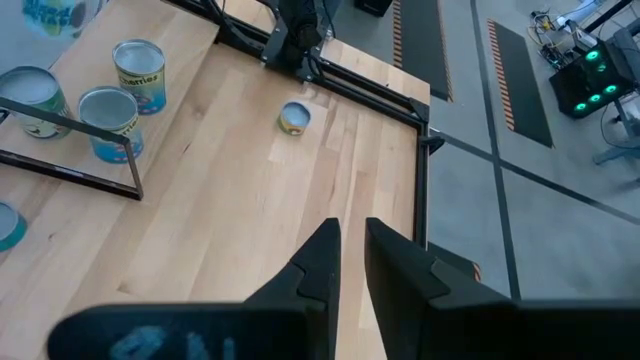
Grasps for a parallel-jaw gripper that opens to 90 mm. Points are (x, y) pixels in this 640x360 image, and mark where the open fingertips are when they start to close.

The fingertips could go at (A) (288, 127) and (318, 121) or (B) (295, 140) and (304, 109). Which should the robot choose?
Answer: B

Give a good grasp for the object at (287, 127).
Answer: [[275, 112], [310, 130]]

